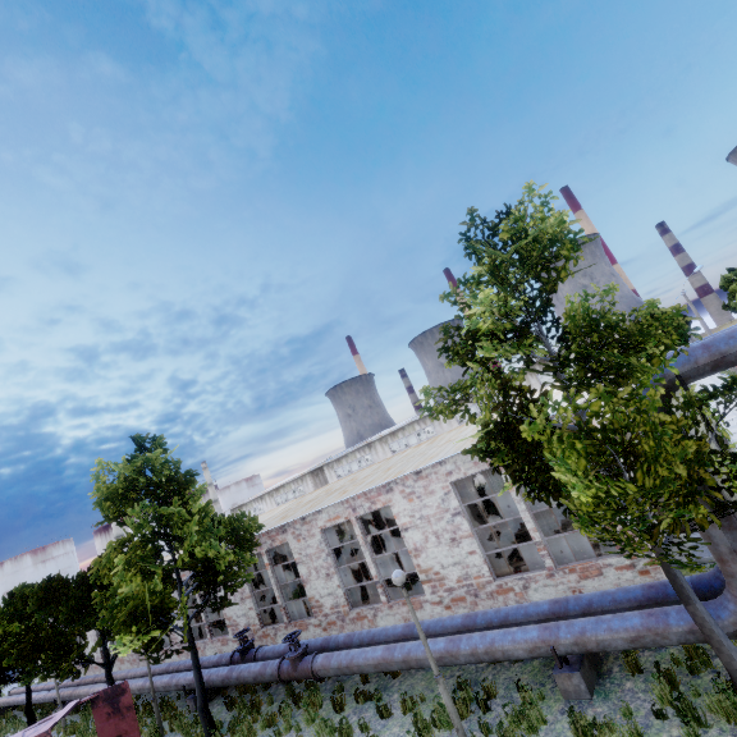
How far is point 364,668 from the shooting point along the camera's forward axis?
11.2 meters

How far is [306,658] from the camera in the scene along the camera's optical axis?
1282 cm

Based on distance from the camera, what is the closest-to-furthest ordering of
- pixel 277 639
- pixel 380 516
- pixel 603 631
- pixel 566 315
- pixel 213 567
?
1. pixel 566 315
2. pixel 603 631
3. pixel 213 567
4. pixel 277 639
5. pixel 380 516

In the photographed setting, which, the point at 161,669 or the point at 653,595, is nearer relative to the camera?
the point at 653,595

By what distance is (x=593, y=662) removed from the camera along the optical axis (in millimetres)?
8665

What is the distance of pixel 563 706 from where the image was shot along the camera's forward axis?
8.14 meters

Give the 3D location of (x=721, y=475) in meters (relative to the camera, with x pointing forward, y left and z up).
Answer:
(6.38, -5.62, -1.70)

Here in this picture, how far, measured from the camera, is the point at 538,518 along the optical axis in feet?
66.7

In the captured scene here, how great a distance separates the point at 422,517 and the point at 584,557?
18.8 ft

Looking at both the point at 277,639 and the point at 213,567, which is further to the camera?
the point at 277,639

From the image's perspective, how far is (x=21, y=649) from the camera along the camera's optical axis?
15430 millimetres

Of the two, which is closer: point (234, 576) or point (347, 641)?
point (347, 641)

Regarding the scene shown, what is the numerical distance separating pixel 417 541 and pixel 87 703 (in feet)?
74.2

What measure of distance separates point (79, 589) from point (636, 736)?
64.5 feet

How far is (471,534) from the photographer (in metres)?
12.8

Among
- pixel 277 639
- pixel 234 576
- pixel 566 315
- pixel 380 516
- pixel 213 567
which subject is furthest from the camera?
pixel 380 516

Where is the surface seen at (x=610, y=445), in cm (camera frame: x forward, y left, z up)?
(538, -324, -103)

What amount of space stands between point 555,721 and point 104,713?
12.0 m

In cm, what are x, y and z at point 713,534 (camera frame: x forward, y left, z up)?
(672, -576, -277)

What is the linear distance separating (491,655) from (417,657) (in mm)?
2041

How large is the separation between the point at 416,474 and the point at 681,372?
8654 millimetres

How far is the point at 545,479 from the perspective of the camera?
6877 millimetres

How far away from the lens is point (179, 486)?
48.0 ft
